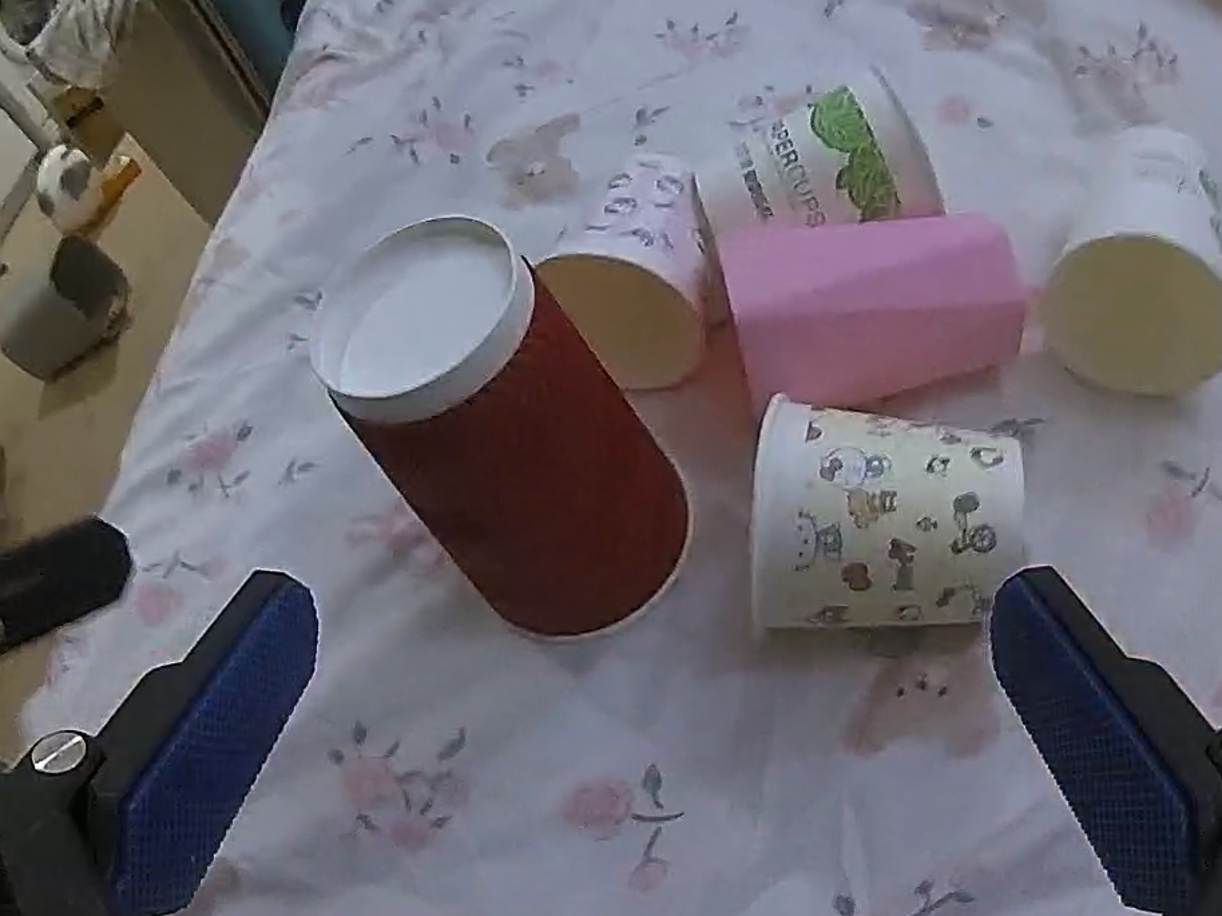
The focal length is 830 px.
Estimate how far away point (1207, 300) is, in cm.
21.2
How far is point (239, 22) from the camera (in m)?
0.561
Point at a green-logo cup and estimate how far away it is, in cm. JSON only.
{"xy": [828, 163], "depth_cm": 28.1}
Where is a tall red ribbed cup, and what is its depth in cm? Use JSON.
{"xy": [527, 451], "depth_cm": 20.1}
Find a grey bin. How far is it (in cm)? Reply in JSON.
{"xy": [66, 290], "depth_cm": 123.1}
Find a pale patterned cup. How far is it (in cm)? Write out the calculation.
Location: (641, 270)
Opposite edges: (599, 204), (704, 343)
Apparent span = √((704 - 599)² + (343 - 204)²) = 174 px
Actual span ≈ 6.2 cm
Distance = focal length × actual span / apparent span = 830 × 6.2 / 174 = 29.6 cm
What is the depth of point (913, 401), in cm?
27.8
